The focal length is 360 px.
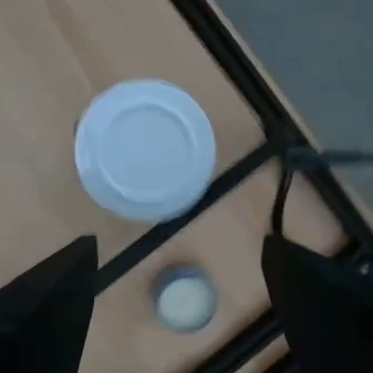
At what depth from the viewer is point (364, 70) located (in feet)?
3.861

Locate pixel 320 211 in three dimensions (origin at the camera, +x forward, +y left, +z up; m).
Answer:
(0.411, -0.144, -0.027)

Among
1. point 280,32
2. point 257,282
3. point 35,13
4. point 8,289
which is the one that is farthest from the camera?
point 280,32

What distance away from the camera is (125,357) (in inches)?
15.40

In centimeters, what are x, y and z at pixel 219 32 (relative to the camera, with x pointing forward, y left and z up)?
(36.4, -3.2, 15.3)

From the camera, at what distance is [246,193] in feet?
1.305

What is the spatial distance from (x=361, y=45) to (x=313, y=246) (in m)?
0.986

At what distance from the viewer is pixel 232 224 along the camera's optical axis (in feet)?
1.304

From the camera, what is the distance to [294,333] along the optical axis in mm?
91

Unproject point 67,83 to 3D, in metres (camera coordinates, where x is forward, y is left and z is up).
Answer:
(0.350, 0.119, 0.103)

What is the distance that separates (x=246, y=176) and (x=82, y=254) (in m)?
0.319

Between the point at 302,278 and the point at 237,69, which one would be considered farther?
the point at 237,69

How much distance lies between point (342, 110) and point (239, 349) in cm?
97.9

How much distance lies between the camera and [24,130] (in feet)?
1.137

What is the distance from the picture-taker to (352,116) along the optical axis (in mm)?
1185

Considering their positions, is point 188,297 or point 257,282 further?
point 257,282

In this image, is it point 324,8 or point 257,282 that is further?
point 324,8

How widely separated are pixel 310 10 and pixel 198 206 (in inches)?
39.08

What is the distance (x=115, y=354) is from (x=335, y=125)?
1.025 m

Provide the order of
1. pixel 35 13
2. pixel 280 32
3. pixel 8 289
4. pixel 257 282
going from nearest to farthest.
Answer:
pixel 8 289
pixel 35 13
pixel 257 282
pixel 280 32

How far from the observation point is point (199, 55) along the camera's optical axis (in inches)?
14.61

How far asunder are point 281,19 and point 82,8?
3.024 feet

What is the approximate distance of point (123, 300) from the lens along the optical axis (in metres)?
0.384
